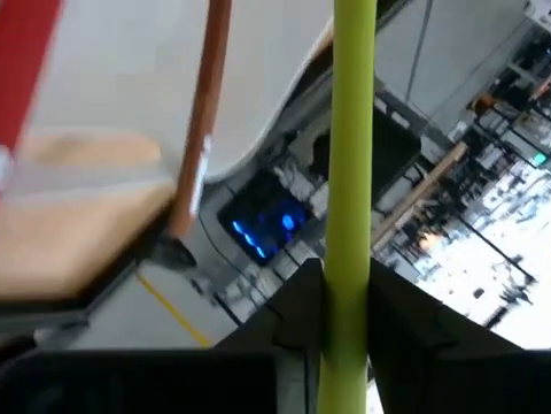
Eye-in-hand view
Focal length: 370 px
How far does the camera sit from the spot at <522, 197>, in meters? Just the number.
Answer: 3.484
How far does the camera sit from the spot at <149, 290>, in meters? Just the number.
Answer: 2.511
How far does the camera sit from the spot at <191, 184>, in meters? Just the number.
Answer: 0.168
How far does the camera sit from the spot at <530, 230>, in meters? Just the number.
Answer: 3.372
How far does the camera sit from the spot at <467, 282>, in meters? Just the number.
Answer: 3.156
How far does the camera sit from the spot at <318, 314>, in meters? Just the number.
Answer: 0.073
